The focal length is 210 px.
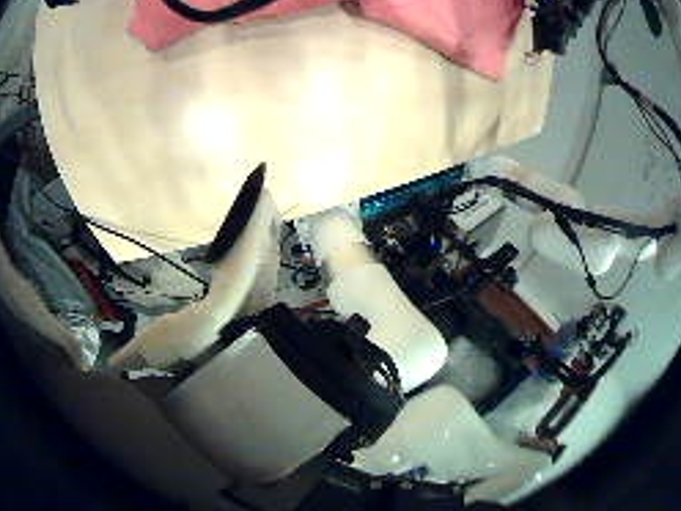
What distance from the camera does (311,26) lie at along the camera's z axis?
0.129 meters

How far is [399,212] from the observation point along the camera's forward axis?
49.8 cm

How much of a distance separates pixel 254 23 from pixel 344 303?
349 mm

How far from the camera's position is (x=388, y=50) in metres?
0.172

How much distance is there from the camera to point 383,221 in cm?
50.1

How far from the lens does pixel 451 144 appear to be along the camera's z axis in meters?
0.335

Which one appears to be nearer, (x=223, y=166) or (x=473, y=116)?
(x=223, y=166)

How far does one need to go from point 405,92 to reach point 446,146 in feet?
0.525

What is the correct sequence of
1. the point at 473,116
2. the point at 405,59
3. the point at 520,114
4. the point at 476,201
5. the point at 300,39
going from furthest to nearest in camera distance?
the point at 476,201
the point at 520,114
the point at 473,116
the point at 405,59
the point at 300,39

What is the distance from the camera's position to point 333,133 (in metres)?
0.245

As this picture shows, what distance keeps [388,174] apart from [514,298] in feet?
5.549

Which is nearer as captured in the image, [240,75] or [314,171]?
[240,75]

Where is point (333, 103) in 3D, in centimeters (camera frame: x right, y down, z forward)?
(-1.0, -18.7, 21.2)

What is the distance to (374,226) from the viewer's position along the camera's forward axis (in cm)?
50.4

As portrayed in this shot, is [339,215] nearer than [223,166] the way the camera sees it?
No

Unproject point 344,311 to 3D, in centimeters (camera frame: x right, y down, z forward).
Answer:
(0.5, 7.4, 28.4)

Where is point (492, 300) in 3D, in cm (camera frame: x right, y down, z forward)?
(113.7, 45.6, 145.7)

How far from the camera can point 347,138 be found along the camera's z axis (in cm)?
25.8

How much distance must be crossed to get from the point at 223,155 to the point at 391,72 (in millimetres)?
255

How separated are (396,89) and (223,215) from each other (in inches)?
12.60

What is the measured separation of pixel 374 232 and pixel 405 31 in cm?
42.9

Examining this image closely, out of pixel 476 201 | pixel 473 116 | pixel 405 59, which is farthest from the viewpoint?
pixel 476 201

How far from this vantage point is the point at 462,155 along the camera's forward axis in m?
0.370
